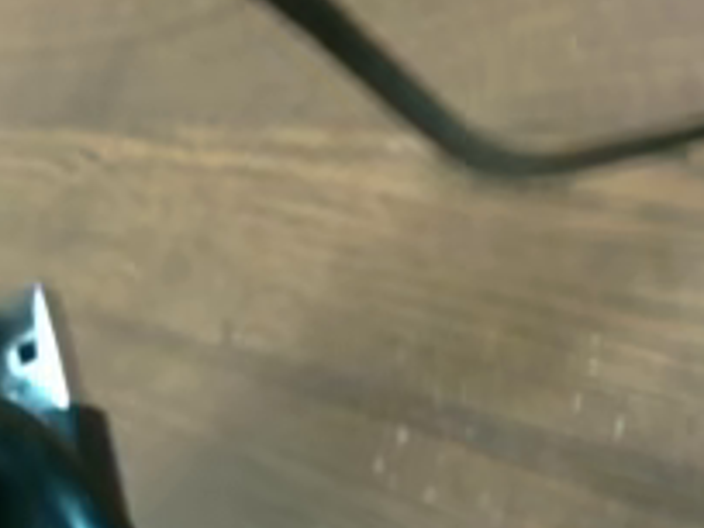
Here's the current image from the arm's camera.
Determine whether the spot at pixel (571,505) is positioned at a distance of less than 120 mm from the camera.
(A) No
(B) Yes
(A) No
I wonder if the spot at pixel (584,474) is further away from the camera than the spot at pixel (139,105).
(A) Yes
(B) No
(B) No
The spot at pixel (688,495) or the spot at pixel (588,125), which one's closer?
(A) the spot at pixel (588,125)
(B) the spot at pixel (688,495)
(B) the spot at pixel (688,495)
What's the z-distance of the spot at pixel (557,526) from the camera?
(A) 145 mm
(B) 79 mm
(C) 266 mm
(C) 266 mm
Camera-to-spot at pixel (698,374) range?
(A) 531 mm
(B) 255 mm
(B) 255 mm
